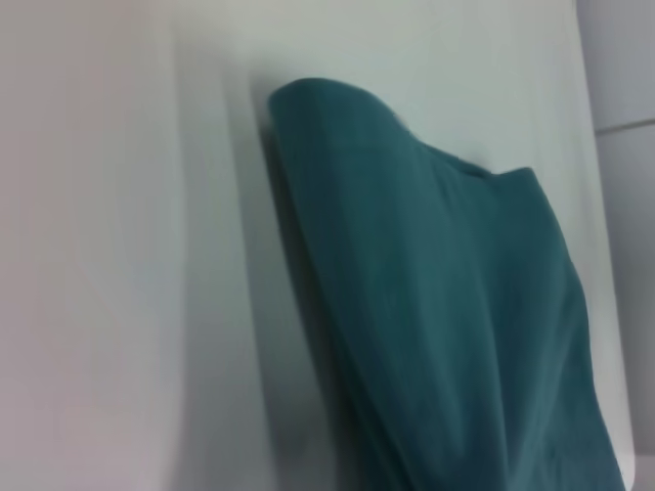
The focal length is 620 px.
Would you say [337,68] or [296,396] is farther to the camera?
[337,68]

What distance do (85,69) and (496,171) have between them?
296 mm

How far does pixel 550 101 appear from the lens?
0.538 metres

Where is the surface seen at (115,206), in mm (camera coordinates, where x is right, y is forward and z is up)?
(-47, 144, 10)

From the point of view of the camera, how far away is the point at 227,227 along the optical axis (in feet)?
0.575

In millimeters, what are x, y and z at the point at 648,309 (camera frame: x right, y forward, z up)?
(373, 717, -68)

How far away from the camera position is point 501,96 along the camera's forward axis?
41.9 cm

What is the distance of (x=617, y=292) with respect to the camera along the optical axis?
0.734 m

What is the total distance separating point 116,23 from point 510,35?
14.65 inches

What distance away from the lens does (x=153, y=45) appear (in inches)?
6.33

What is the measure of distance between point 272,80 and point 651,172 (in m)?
0.637

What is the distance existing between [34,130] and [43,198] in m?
0.014

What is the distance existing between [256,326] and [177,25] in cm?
8.6

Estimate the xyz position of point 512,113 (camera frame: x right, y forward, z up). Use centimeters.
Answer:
(13.3, 43.6, 9.5)

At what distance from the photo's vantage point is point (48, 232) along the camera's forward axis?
12.9 centimetres

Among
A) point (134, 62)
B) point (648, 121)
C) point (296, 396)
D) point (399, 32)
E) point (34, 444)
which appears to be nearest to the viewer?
point (34, 444)

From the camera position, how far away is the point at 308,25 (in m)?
0.226

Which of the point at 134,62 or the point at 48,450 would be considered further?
the point at 134,62

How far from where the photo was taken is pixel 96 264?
0.138 meters

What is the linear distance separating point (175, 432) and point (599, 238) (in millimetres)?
606

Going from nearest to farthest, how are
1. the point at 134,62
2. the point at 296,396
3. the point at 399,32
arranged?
the point at 134,62, the point at 296,396, the point at 399,32

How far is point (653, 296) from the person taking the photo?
0.713 metres

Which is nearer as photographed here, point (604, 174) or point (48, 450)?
point (48, 450)
